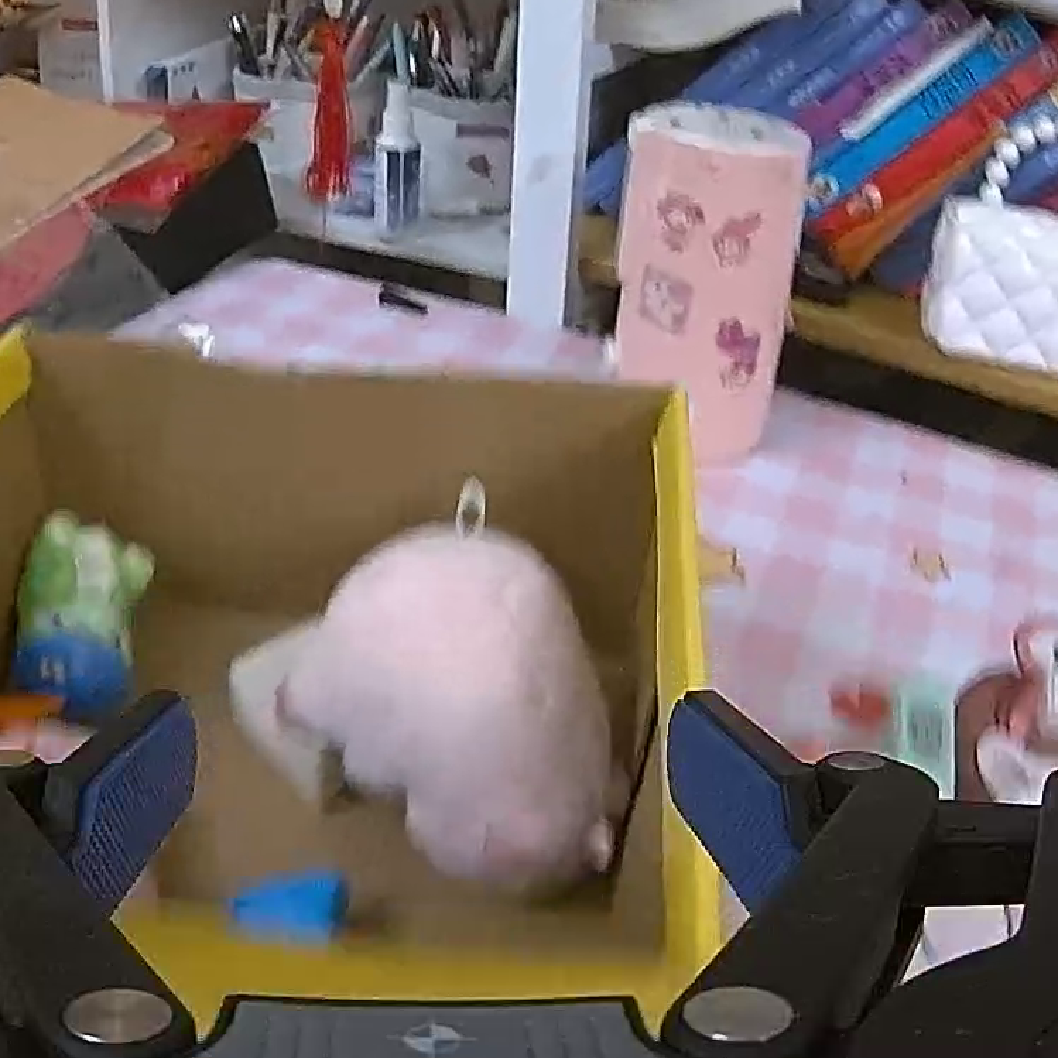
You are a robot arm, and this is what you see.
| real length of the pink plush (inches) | 4.2 |
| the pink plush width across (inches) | 2.8 |
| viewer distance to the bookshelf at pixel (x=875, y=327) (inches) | 22.5 |
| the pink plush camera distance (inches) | 10.9 |
